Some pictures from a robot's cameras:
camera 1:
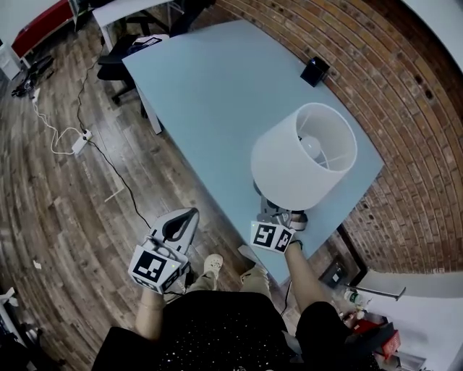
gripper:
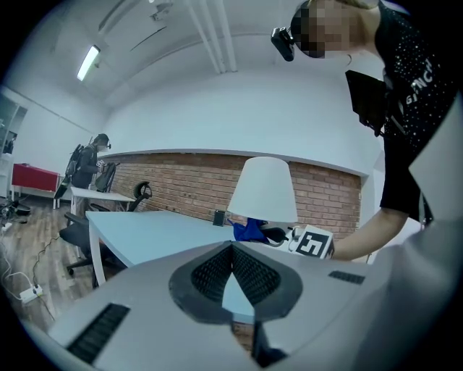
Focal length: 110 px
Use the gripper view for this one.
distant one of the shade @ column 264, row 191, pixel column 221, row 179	pixel column 221, row 179
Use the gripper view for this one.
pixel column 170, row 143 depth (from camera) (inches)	43.9
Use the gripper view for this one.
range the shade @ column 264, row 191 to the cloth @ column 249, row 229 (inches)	4.2
